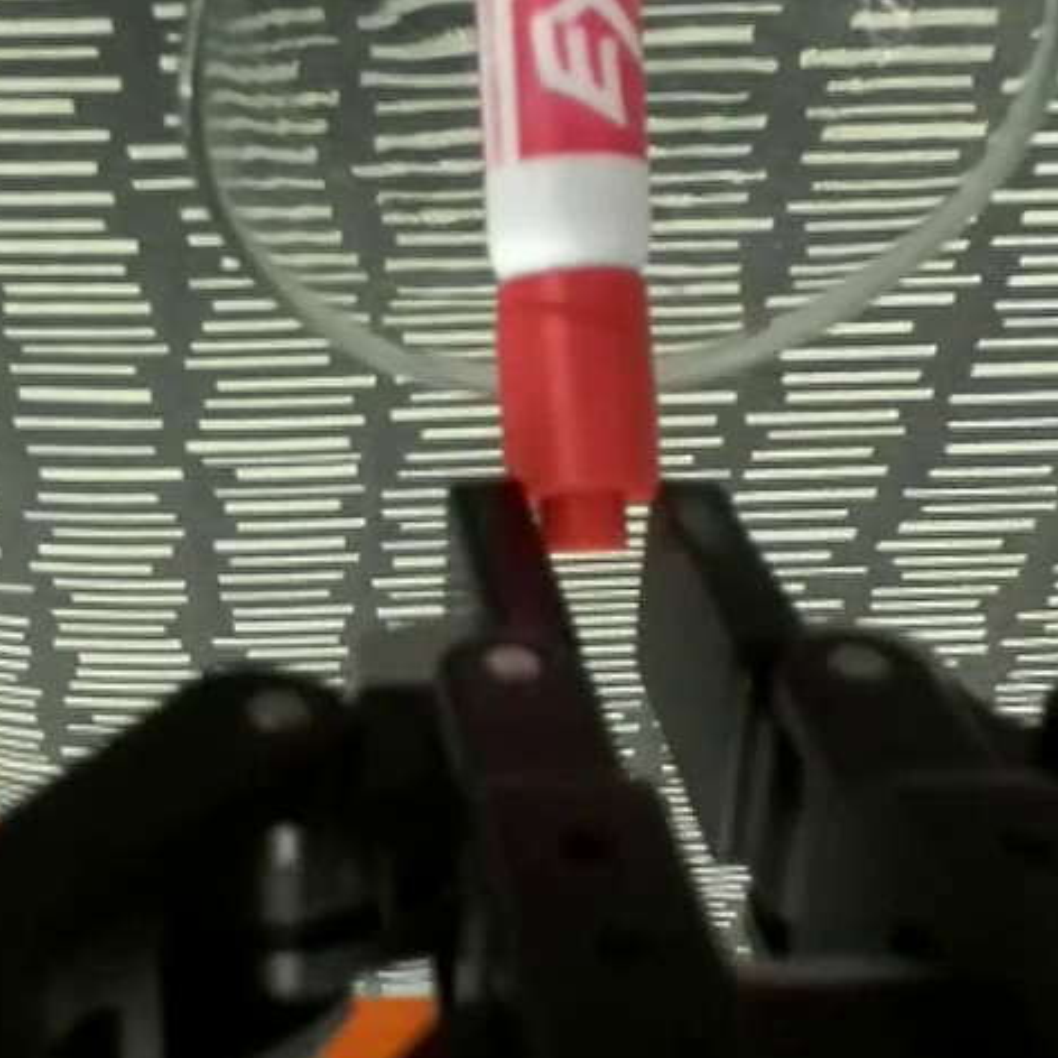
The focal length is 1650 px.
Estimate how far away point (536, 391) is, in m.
0.171
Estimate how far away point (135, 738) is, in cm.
11.7
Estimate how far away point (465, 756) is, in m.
0.114
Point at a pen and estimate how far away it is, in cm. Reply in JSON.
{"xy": [570, 5], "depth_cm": 17.3}
